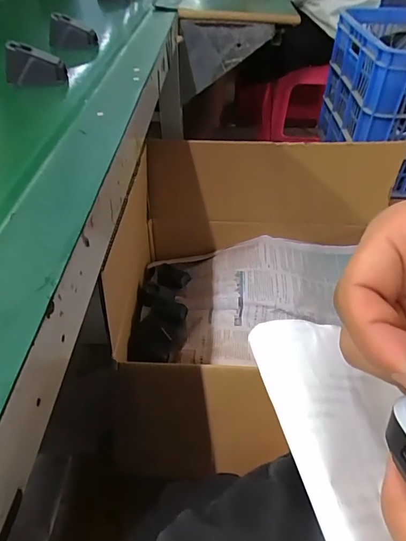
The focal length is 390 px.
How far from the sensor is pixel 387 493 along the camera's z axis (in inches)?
4.93

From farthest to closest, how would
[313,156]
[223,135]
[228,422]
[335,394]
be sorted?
[223,135] > [313,156] > [228,422] > [335,394]

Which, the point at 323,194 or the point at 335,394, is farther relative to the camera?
the point at 323,194

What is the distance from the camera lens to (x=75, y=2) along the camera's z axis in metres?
1.889

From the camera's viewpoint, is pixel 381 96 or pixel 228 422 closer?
pixel 228 422

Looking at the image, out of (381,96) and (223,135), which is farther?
(223,135)

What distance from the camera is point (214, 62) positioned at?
2.857ft

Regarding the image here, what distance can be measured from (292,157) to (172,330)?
0.383 meters

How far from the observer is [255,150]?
0.702m

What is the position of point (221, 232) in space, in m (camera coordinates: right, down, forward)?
(0.040, -0.082, 0.847)

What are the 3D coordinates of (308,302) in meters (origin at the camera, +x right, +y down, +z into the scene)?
(0.206, 0.062, 0.760)

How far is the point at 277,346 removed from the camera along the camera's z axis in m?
0.182

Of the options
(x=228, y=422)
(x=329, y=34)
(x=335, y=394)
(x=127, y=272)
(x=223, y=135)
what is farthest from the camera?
(x=223, y=135)

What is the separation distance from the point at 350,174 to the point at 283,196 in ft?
0.427

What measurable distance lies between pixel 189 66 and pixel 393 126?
0.444 metres

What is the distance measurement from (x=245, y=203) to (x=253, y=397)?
39.5 cm

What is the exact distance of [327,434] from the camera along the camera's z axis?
0.151 meters

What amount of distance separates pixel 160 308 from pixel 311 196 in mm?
367

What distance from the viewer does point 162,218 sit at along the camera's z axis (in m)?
0.828

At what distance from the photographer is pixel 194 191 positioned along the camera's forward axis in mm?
781

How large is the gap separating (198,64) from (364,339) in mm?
857

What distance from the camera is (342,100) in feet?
3.032

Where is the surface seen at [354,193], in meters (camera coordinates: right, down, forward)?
(0.296, -0.151, 0.759)
